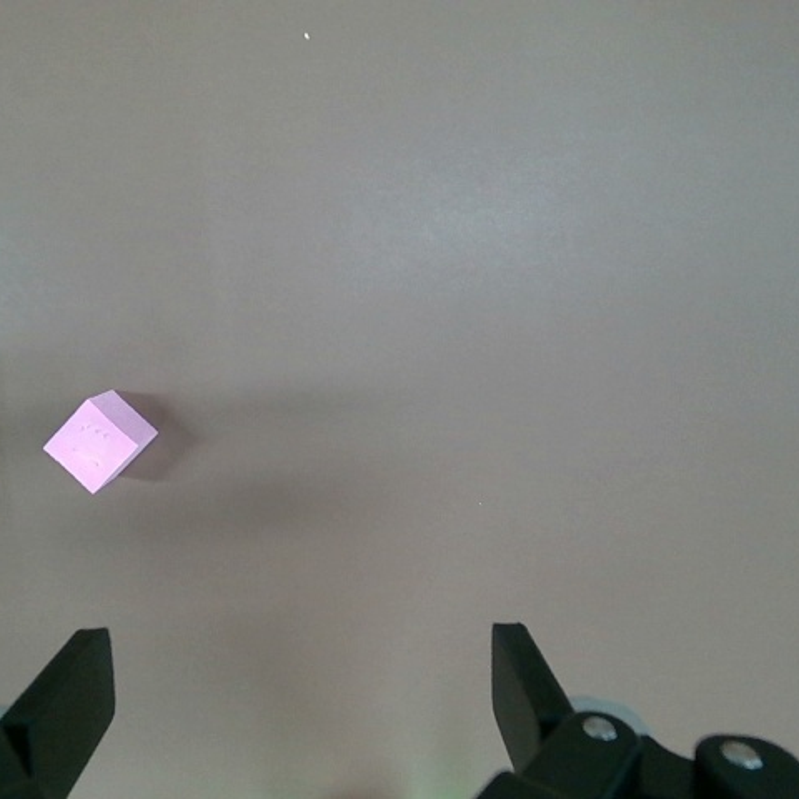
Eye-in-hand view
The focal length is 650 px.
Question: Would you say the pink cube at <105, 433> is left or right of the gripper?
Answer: Left

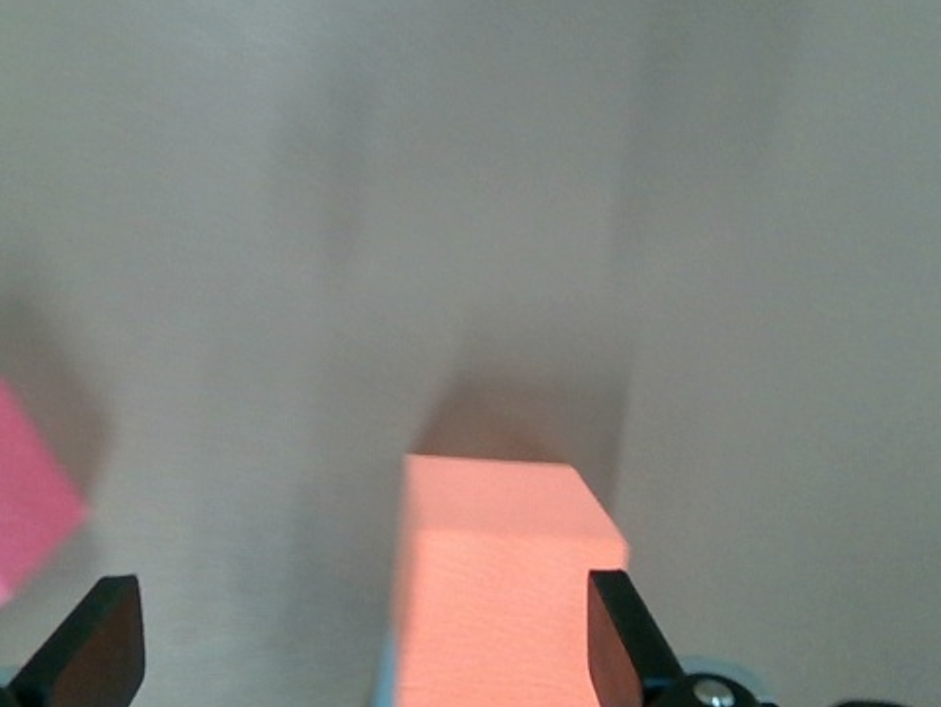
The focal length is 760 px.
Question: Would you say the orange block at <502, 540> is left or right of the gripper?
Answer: Right

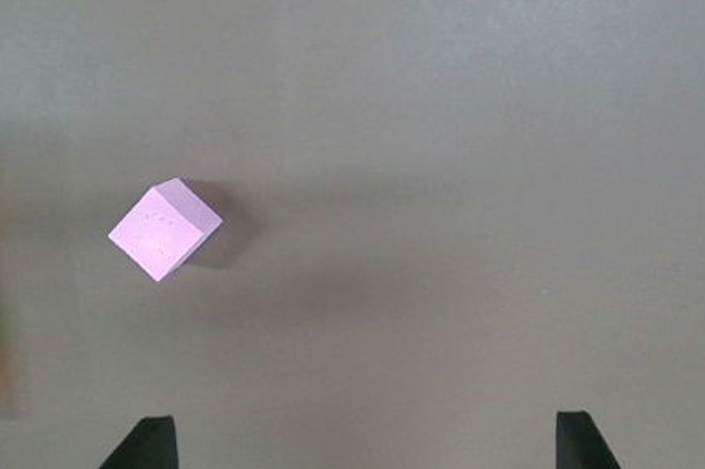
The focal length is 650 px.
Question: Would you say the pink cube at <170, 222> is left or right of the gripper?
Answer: Left

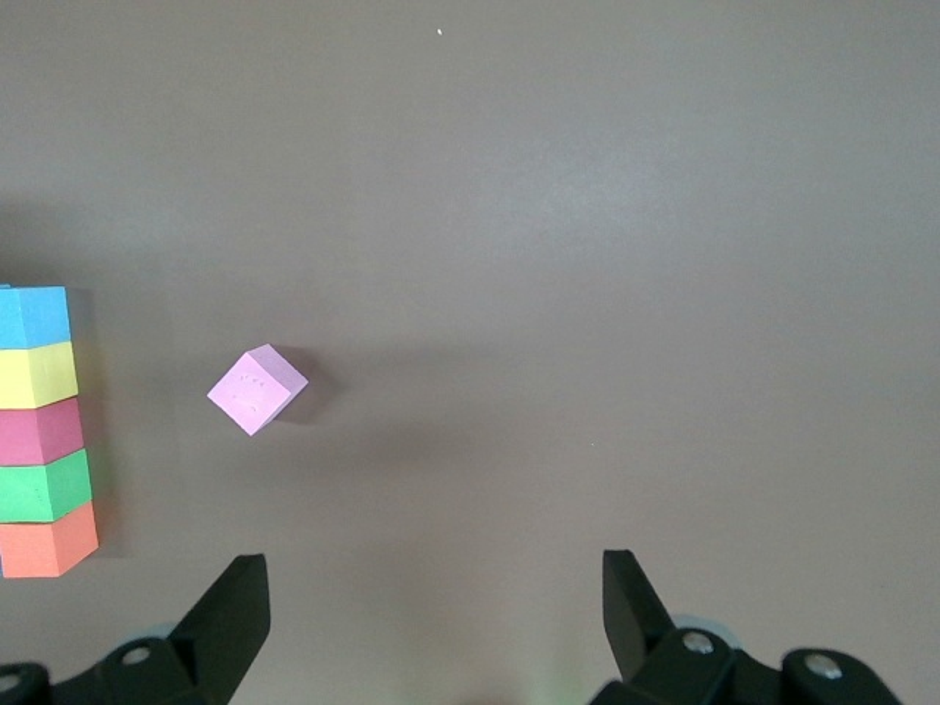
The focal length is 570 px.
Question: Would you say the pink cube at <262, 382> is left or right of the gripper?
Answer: Left

